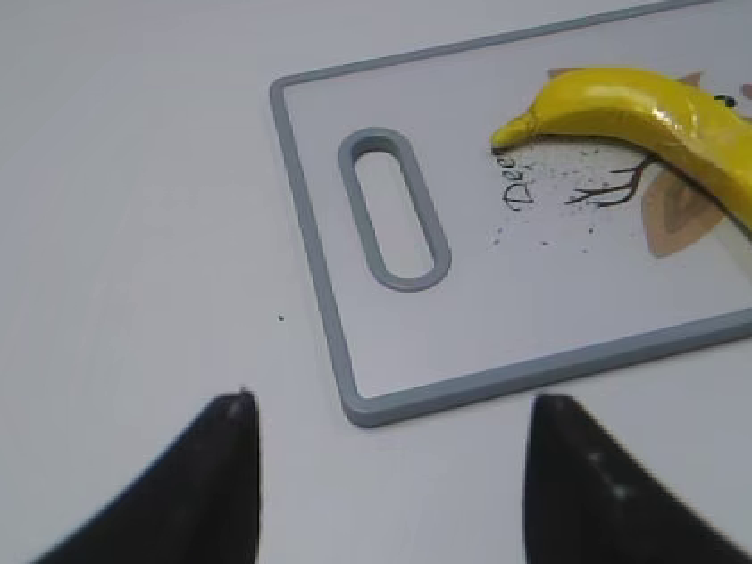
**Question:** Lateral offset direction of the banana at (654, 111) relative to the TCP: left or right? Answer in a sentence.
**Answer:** The banana at (654, 111) lies to the gripper's right.

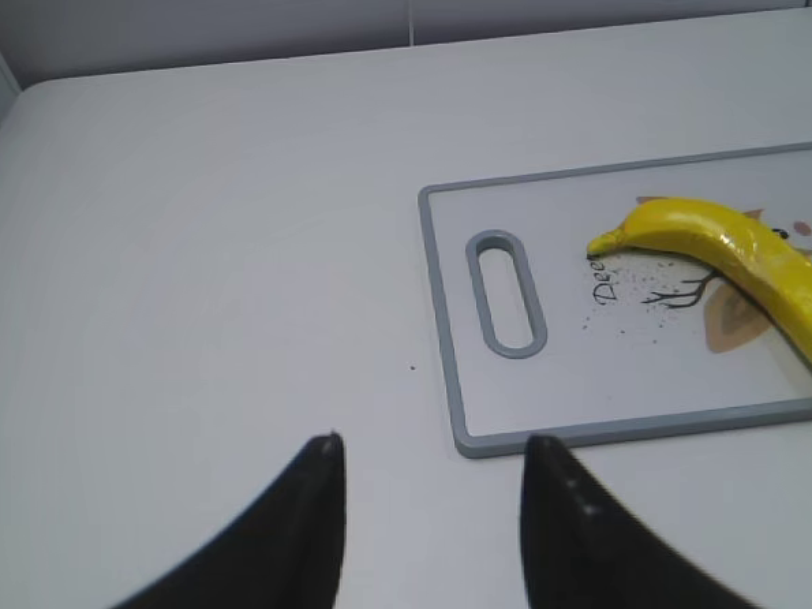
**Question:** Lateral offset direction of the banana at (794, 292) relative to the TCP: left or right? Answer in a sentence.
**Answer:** The banana at (794, 292) lies to the gripper's right.

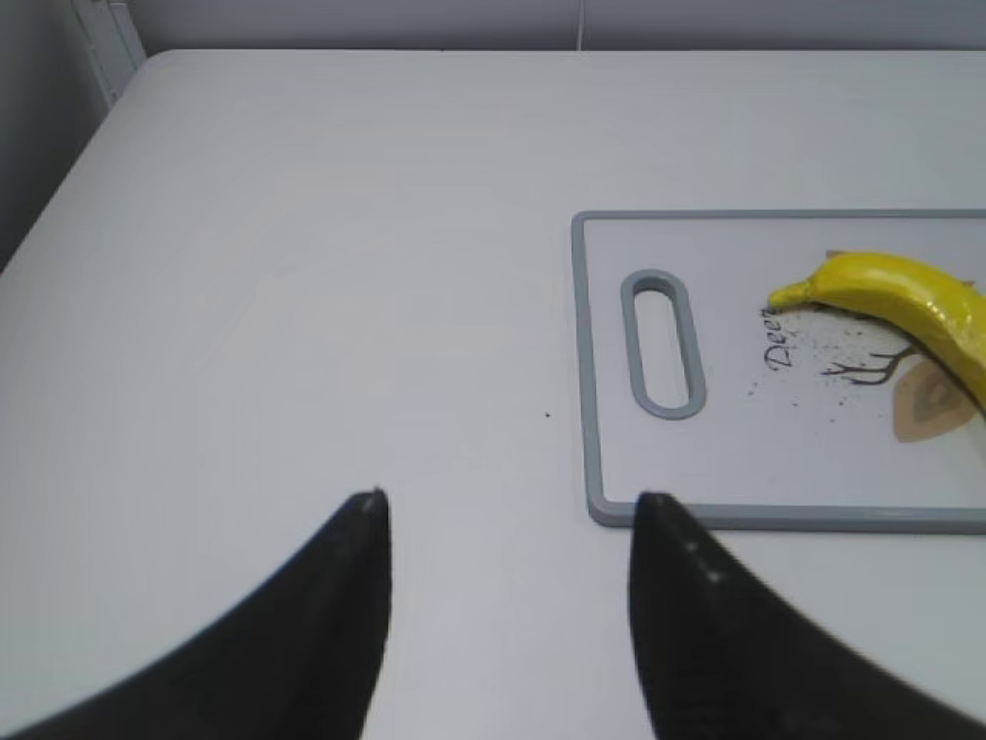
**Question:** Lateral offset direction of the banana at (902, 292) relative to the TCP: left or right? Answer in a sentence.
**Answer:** The banana at (902, 292) lies to the gripper's right.

